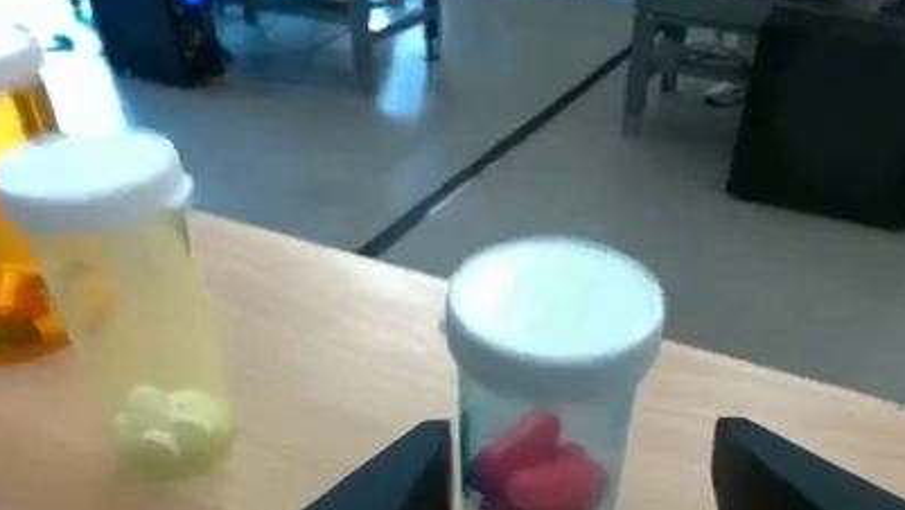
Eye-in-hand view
(1) Is the fingertip distance to the yellowish bottle seen at (95, 190) shorter than 20 cm? Write 1 for yes and 0 for no.
Solution: 1
